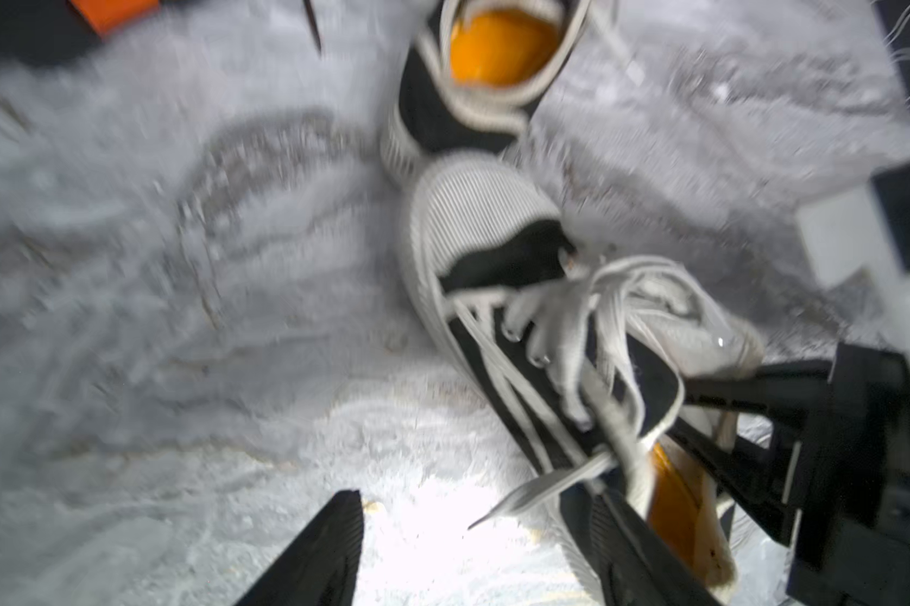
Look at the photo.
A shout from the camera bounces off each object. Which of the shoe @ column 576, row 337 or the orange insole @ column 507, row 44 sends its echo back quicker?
The shoe
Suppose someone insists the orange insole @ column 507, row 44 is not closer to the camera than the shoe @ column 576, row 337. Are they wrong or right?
Right
